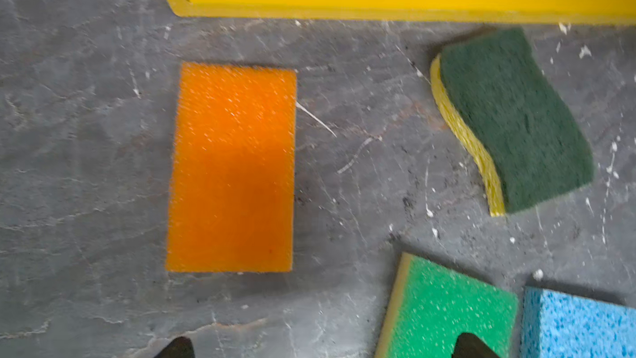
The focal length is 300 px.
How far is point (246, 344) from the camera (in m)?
0.176
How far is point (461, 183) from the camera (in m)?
0.208
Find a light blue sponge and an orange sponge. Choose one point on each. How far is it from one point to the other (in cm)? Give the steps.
Light blue sponge: at (586, 340), depth: about 18.3 cm
Orange sponge: at (234, 142), depth: about 17.5 cm
Difference in the image plane: about 23.9 cm
Depth difference = 18.3 - 17.5 = 0.8 cm
Straight-line distance = sqrt(difference in the image plane^2 + depth difference^2) = sqrt(23.9^2 + 0.8^2) = 23.9 cm
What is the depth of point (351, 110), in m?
0.207
